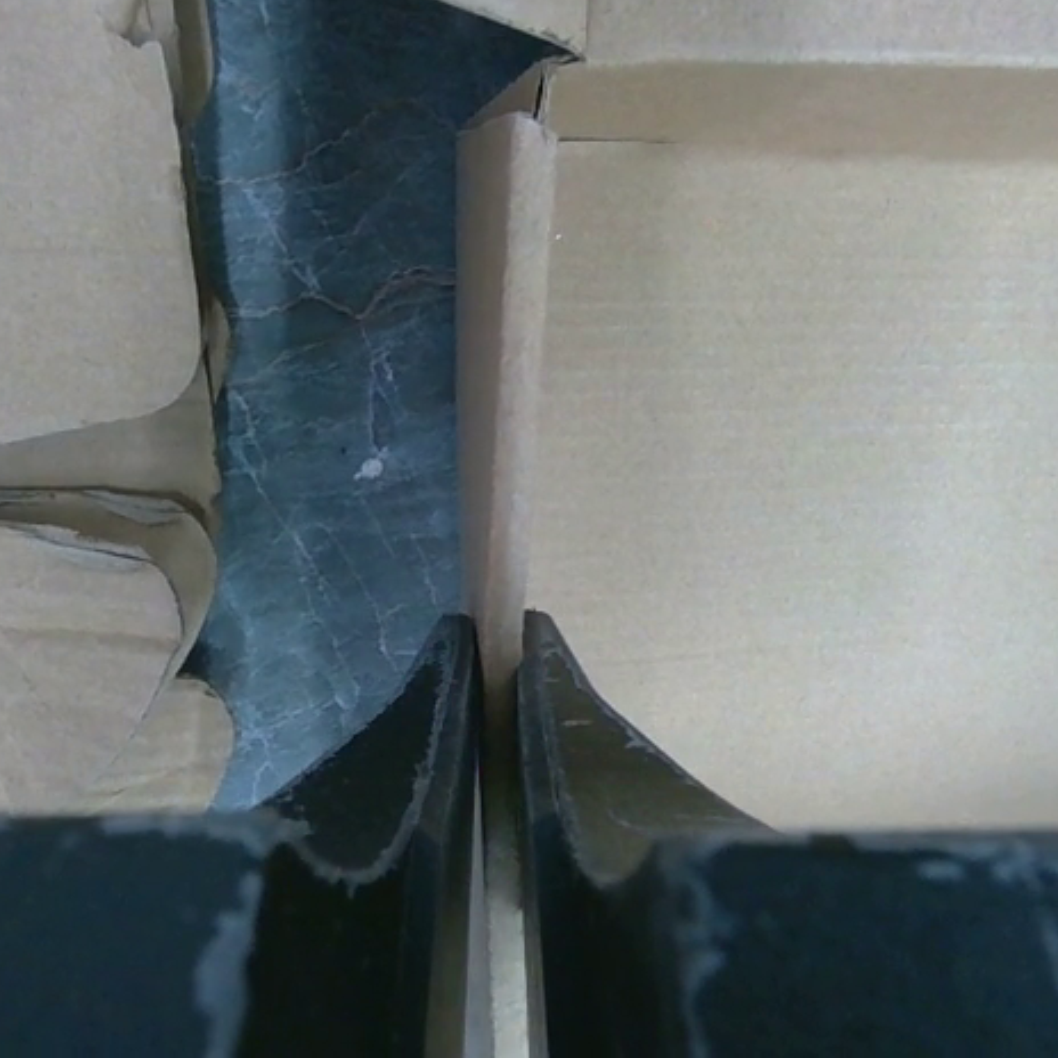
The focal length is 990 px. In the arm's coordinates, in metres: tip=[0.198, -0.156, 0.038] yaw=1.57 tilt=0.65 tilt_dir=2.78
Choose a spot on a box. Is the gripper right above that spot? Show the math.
Box: pixel (958, 254)
Going straight down, the gripper lands at: (452, 572)
Gap right in the picture: about 0.092 m
Gap up in the picture: about 0.055 m
Picture right, in the arm's axes = (cos(yaw), sin(yaw)) = (cos(1.57), sin(1.57)) = (0.001, 1.000)
Picture up, in the arm's axes = (-sin(yaw), cos(yaw)) = (-1.000, 0.001)
Move = gap right * picture right + gap up * picture up = 0.092 * (0.001, 1.000) + 0.055 * (-1.000, 0.001) = (-0.055, 0.092) m
Goal = tip + move = (0.198, -0.156) + (-0.055, 0.092) = (0.143, -0.064) m
Distance to move = sqrt((-0.055)^2 + 0.092^2) = 0.107 m
Lined up (within 0.02 m)? 0.107 >= 0.02, so no
